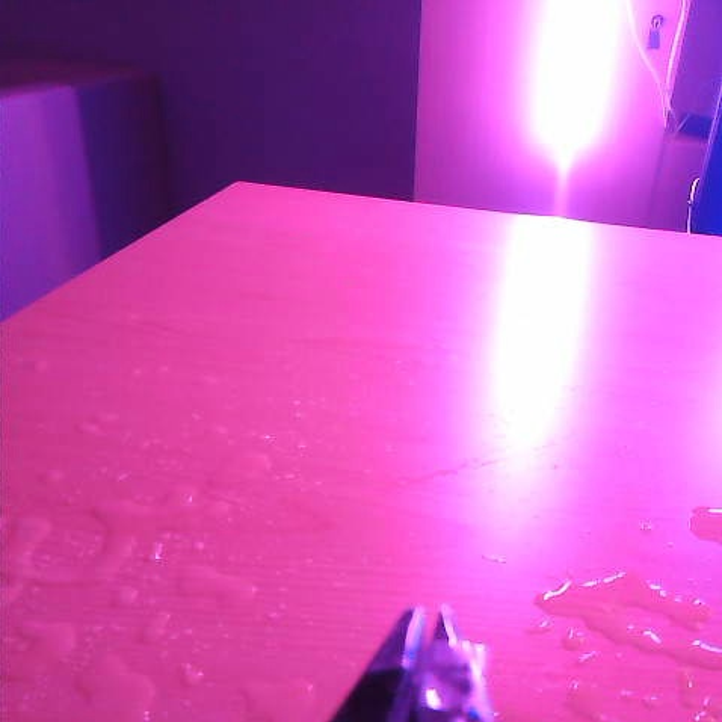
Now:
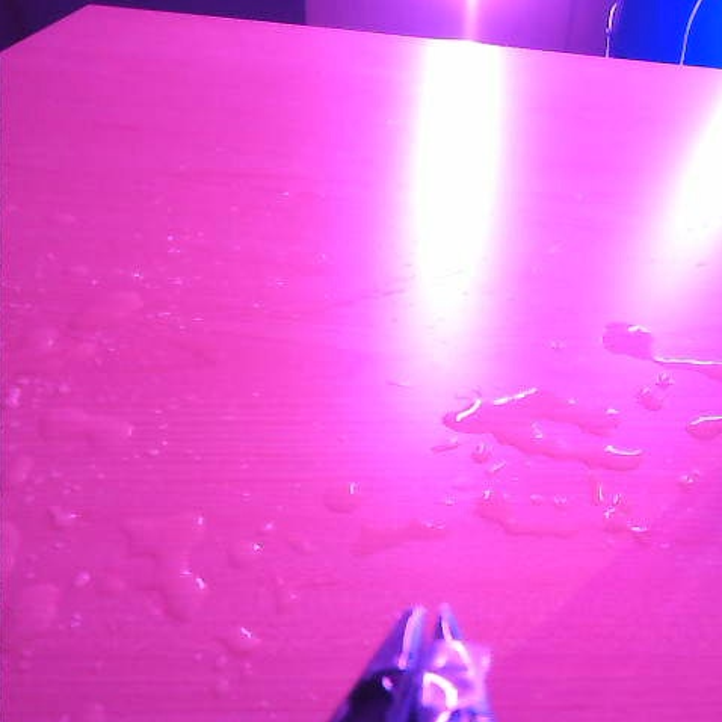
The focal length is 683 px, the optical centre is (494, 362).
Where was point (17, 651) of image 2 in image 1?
out of view
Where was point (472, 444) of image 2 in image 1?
[562, 629]
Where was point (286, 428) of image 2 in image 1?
[390, 598]
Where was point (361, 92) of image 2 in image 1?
[465, 266]
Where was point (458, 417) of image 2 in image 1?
[549, 598]
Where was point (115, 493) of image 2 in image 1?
[238, 654]
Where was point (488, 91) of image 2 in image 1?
[578, 265]
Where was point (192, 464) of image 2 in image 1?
[306, 629]
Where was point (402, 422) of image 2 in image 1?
[497, 599]
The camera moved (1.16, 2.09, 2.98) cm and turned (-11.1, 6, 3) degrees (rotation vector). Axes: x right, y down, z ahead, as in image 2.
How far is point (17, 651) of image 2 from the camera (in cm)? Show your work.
Match in image 1: out of view, so can't triangulate
Depth by eye ≈ 20.1 cm
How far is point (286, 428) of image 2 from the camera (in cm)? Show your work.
Match in image 1: (390, 598)
Lens distortion: small
With the camera's turn undone = (390, 598) rotated by (11.1, -6, -3) degrees = (331, 467)
Disparity in x = 331 - 286 = 45 px
Pixels from centre = 331 - 494 = -163 px
Depth = (focal length * move right - pixels from centre * move ahead) / disparity = (683 * 1.16 - (-163) * 2.98) / 45 = (792.28 - (-485.74)) / 45 = 1278.02 / 45 = 28.4 cm
